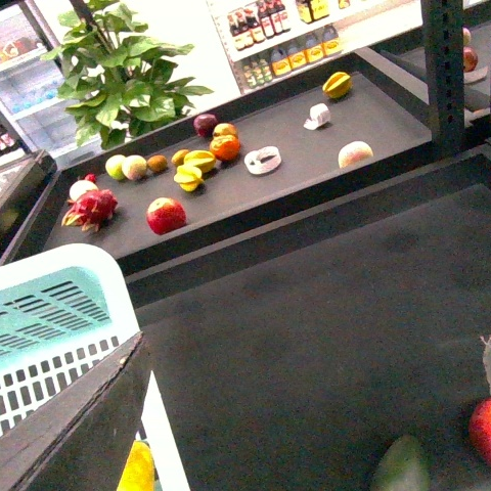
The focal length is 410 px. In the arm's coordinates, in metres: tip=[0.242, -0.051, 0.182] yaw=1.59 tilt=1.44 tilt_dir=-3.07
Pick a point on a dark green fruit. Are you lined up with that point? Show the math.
Dark green fruit: pixel (400, 469)
Where the gripper would land, going straight down: below the image
Gap right in the image ≈ -0.001 m
Gap up in the image ≈ 0.128 m
Image right, in the arm's axes = (cos(yaw), sin(yaw)) = (cos(1.59), sin(1.59)) = (-0.019, 1.000)
Image up, in the arm's axes = (-sin(yaw), cos(yaw)) = (-1.000, -0.019)
Move = gap right × image right + gap up × image up = -0.001 × (-0.019, 1.000) + 0.128 × (-1.000, -0.019) = (-0.128, -0.003) m
Goal = tip + move = (0.242, -0.051) + (-0.128, -0.003) = (0.114, -0.054) m
Length of the move = √((-0.128)² + (-0.003)²) = 0.128 m
Lined up (within 0.02 m)? 0.128 ≥ 0.02, so no
